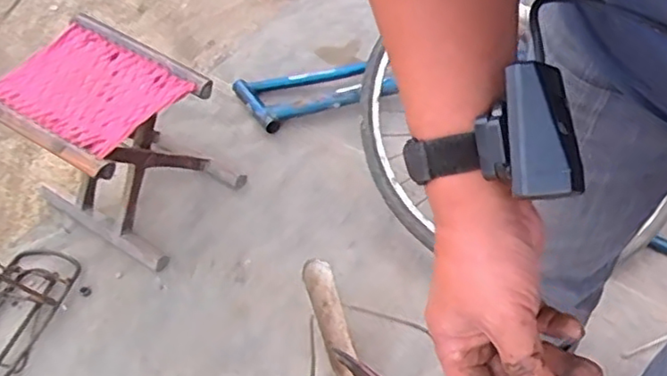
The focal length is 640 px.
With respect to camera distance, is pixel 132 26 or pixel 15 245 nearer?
pixel 15 245

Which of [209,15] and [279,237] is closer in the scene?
[279,237]

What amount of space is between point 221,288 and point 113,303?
0.179 m

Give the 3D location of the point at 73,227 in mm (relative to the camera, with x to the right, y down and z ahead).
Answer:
(-489, 76, 1266)

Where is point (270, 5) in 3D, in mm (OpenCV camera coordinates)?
(-153, -456, 1648)

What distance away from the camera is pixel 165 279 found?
1163 mm

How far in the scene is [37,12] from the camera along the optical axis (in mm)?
1694

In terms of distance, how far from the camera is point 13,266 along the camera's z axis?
47.76 inches

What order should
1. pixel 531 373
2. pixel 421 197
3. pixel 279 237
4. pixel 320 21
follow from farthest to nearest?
pixel 320 21 → pixel 279 237 → pixel 421 197 → pixel 531 373

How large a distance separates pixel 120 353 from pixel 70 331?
0.095 m

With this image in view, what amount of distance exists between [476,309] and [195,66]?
4.409ft

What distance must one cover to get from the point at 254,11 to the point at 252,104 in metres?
0.363

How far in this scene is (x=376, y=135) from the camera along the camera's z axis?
1.157 m

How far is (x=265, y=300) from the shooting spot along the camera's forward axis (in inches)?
44.95

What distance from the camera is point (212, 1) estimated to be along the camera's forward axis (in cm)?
165.7

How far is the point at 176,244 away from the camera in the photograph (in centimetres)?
122.5

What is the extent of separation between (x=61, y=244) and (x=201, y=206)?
0.260m

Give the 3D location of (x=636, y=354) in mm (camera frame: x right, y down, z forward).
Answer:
(512, 281, 1016)

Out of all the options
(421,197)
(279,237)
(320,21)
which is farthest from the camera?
(320,21)

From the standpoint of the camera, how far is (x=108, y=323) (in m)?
1.103

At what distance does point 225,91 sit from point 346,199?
16.20 inches

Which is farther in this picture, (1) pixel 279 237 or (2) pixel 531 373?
(1) pixel 279 237

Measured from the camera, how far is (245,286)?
1.152m
